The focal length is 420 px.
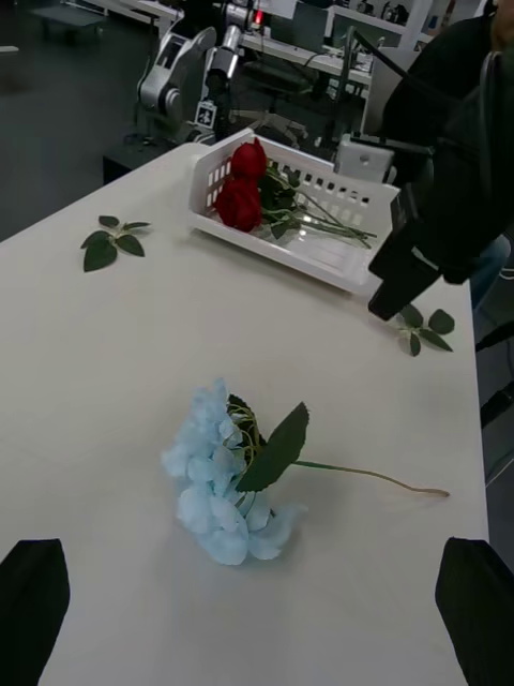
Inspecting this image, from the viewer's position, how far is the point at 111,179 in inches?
89.03

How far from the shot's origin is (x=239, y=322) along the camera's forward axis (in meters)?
0.60

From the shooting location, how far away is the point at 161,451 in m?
0.43

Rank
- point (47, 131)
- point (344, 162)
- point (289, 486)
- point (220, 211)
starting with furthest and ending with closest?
point (47, 131) → point (220, 211) → point (289, 486) → point (344, 162)

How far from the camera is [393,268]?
1.035ft

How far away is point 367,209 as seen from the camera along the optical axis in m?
0.85

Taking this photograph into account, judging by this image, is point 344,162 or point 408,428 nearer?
point 344,162

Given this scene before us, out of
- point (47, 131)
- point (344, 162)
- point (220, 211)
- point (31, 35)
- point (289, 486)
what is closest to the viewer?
point (344, 162)

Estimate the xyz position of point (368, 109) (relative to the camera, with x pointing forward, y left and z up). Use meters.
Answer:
(1.430, -0.392, 0.803)

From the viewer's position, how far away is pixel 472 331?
71.1 centimetres

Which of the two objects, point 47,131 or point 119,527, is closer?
point 119,527

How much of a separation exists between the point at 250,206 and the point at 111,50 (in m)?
5.01

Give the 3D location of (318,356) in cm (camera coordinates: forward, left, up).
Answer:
(58.3, -8.8, -1.8)

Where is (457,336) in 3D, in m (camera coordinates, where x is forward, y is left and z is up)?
(0.690, -0.335, 0.012)

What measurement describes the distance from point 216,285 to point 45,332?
0.25 meters

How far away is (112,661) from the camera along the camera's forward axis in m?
0.30

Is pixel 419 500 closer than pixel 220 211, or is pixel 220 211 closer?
pixel 419 500

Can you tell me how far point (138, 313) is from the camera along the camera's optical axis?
569mm

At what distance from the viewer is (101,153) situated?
2.67m

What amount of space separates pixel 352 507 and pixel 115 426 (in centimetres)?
26.0

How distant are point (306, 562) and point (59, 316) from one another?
0.41 metres

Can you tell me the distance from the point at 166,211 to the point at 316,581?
651mm

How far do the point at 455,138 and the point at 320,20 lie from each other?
2958 millimetres
